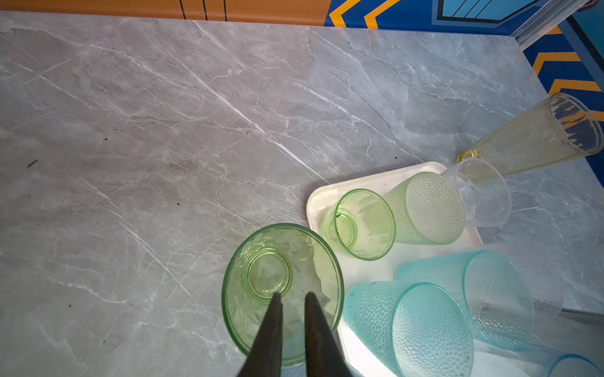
the marble table located at (131,131) camera distance - 29.2 cm
the tray located at (321,195) distance from viewpoint - 31.2 cm
camera depth of the spot at (150,216) - 26.6 cm
the spot at (66,307) z distance from camera - 22.4 cm
